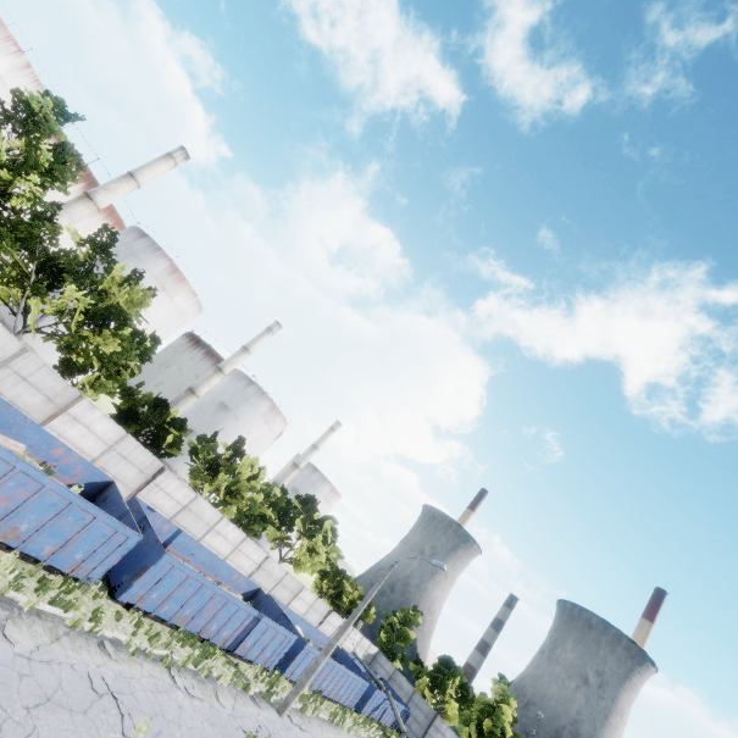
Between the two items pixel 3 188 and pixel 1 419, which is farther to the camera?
pixel 3 188

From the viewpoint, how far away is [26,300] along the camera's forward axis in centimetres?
1883

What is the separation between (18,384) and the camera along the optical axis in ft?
51.3

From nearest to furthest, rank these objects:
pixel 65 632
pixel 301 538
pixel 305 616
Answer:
pixel 65 632, pixel 305 616, pixel 301 538

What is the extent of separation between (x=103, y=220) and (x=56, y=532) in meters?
79.8

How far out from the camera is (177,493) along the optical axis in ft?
71.4

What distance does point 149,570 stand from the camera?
47.3 ft

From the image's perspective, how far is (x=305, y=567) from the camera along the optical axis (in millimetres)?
35362

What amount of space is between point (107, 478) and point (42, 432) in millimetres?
3329

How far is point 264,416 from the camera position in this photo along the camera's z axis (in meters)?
60.8

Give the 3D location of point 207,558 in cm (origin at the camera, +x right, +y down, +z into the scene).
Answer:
(-905, 1056, 2139)

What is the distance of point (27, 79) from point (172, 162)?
1242cm

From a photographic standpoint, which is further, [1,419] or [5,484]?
[1,419]

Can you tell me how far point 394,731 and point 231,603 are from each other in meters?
30.3

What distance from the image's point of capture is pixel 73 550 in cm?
1242

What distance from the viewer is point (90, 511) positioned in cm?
1241

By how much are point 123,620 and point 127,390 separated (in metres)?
15.0

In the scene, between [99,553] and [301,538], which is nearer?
[99,553]

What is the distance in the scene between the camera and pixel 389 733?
33700 mm

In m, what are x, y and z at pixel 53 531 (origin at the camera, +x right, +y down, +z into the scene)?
(-9.88, 5.06, 11.85)

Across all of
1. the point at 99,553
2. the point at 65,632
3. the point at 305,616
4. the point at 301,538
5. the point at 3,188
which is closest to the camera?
the point at 65,632

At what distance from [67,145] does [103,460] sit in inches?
569

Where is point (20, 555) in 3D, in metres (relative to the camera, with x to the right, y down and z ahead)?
(-10.65, 5.69, 11.54)
